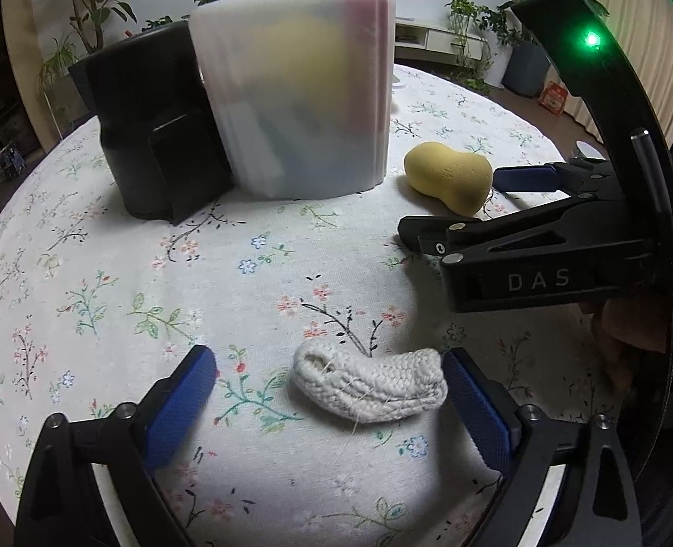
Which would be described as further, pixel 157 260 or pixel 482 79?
pixel 482 79

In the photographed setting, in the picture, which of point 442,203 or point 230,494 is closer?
point 230,494

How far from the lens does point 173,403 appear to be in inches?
2.91

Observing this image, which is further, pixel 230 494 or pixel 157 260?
pixel 157 260

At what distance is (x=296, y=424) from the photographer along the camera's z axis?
0.10 m

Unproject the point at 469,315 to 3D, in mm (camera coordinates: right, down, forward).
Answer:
(65, 20, 131)

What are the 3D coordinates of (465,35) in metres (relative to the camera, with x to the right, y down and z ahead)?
(0.966, -1.731, 1.438)

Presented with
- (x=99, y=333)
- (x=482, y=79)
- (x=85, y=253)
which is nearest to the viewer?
(x=99, y=333)

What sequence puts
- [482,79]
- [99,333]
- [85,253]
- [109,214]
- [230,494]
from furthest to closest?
[482,79], [109,214], [85,253], [99,333], [230,494]

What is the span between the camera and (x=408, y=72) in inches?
14.19

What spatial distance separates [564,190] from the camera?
13.5 centimetres

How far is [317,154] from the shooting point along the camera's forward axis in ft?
0.49

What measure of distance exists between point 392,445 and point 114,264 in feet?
0.57

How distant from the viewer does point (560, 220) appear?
77mm

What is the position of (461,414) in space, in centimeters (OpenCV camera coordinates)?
(4.5, 5.0, 8.9)

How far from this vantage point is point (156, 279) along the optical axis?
134mm

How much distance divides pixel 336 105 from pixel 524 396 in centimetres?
16.8

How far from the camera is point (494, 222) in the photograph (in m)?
0.10

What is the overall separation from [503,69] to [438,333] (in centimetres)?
267.5

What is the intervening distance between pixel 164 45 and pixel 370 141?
12.8 centimetres

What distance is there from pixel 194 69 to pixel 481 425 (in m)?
0.21

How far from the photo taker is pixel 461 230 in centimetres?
10.5

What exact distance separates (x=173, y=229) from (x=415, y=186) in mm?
151
